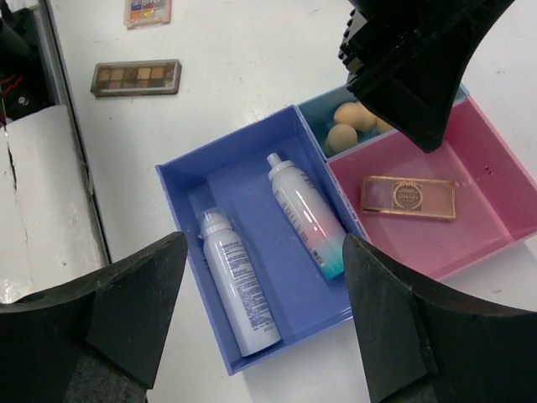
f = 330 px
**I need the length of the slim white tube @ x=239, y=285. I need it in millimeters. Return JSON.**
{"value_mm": 159}

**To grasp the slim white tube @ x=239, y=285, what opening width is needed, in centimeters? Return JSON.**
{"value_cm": 4.2}

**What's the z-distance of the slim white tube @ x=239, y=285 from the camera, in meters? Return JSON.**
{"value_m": 0.340}

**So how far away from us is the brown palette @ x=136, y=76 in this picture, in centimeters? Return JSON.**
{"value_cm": 47.8}

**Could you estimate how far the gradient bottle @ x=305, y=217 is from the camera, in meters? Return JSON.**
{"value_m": 0.351}

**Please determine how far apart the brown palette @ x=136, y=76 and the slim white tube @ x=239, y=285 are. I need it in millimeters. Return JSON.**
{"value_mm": 344}

